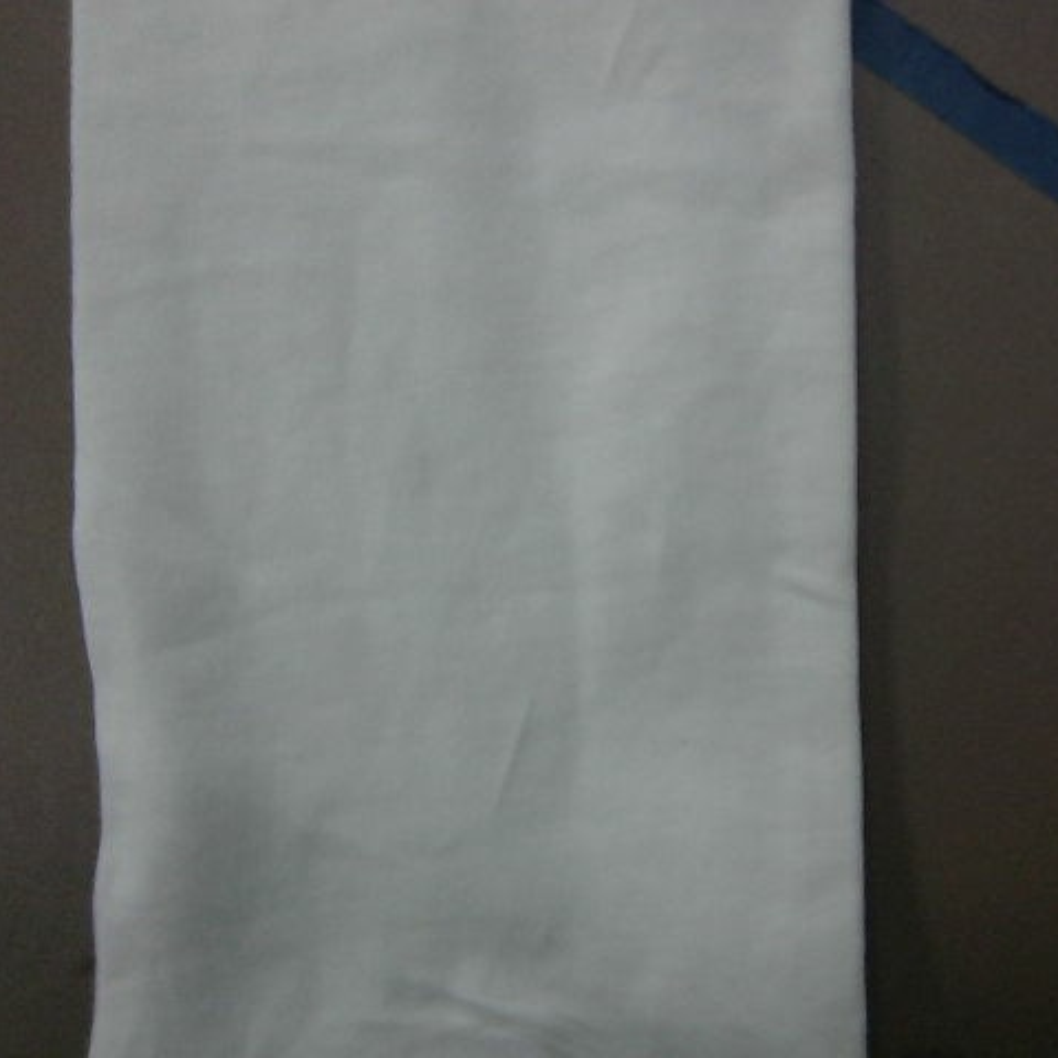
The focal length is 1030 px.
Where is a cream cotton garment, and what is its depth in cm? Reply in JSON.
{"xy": [466, 395], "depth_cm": 16.1}
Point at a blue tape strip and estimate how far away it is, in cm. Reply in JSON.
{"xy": [902, 56], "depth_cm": 15.8}
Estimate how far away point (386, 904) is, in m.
0.16
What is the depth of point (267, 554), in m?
0.16
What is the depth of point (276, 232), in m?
0.17
